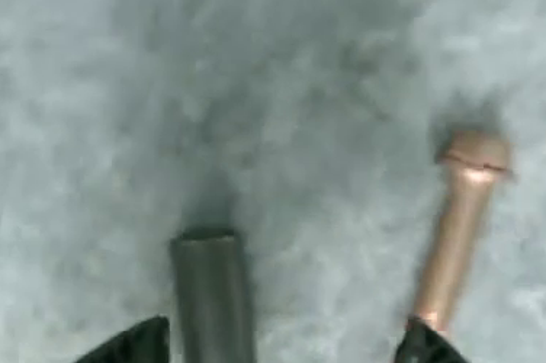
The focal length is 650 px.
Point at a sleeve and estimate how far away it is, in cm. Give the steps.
Position in the image: (214, 302)
Edge pixels: (176, 304), (253, 299)
Size in the image = √((253 - 176)² + (304 - 299)²) = 77 px
True size ≈ 1.8 cm
Depth = focal length × true size / size in the image = 650 × 1.8 / 77 = 15.2 cm
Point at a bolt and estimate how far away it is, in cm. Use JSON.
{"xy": [462, 230], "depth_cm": 15.3}
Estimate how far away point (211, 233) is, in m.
0.152
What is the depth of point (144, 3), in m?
0.148
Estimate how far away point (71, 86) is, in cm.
15.0
